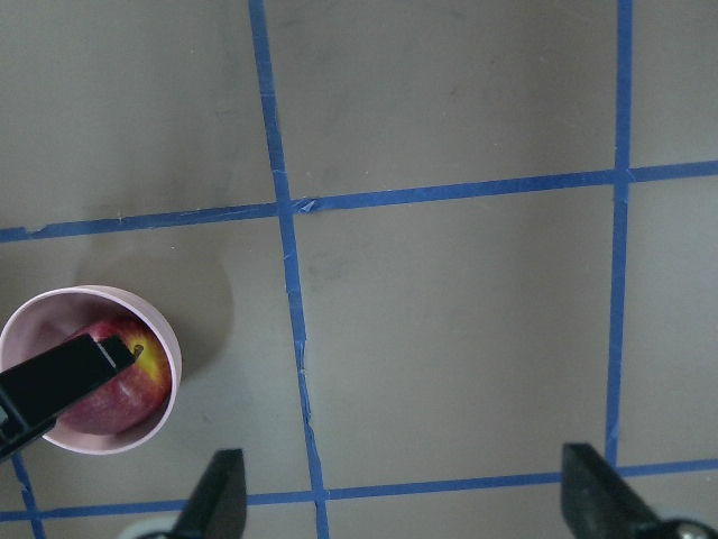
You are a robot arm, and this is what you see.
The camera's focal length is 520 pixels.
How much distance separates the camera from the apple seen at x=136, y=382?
The camera is 33.3 centimeters from the apple seen at x=136, y=382.
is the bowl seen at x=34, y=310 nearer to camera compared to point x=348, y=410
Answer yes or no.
Yes.
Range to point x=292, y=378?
I'd say 40.4 centimeters.
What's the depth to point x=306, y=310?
Close to 38.9 centimeters.
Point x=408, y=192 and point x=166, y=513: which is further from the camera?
That's point x=166, y=513.
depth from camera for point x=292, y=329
Approximately 39.3 centimeters.
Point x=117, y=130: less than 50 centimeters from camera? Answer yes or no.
Yes.
